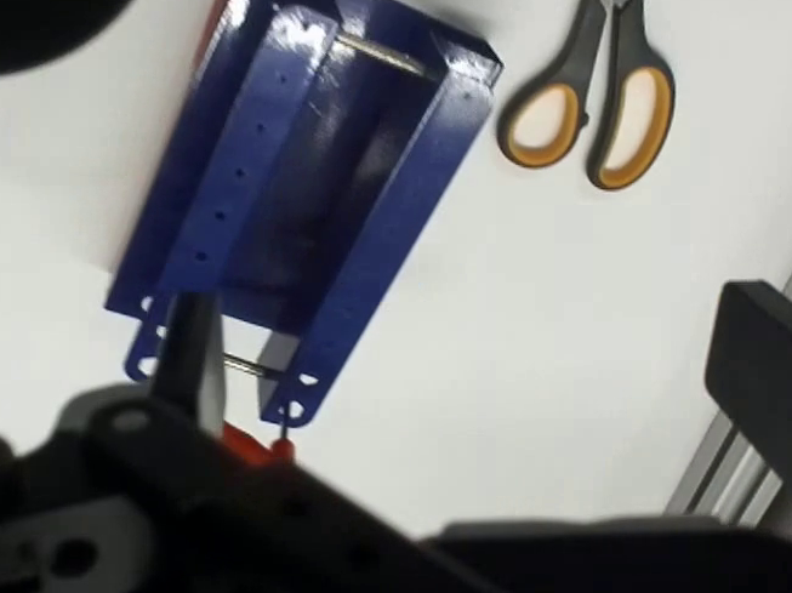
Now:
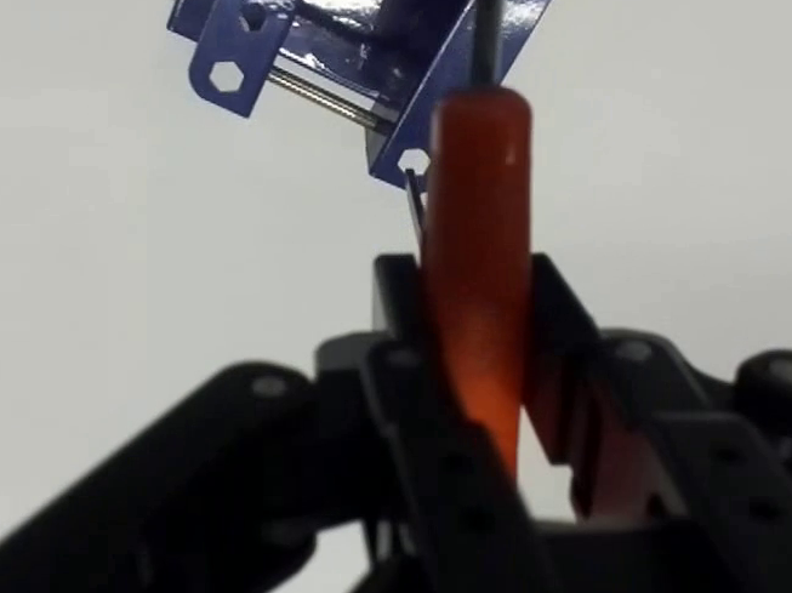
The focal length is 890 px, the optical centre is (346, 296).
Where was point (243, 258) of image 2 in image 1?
hidden
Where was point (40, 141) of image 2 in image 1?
out of view
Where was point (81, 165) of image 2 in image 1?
[33, 382]
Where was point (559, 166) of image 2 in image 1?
[404, 369]
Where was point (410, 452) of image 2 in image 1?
on the gripper
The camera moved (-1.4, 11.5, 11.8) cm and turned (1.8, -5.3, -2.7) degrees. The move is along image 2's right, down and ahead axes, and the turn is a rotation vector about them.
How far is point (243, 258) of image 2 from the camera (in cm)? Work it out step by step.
Same point in image 1: hidden, so can't triangulate
Depth by eye ≈ 41.4 cm
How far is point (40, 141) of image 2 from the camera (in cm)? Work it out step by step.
Same point in image 1: out of view, so can't triangulate
Depth by eye ≈ 39.2 cm
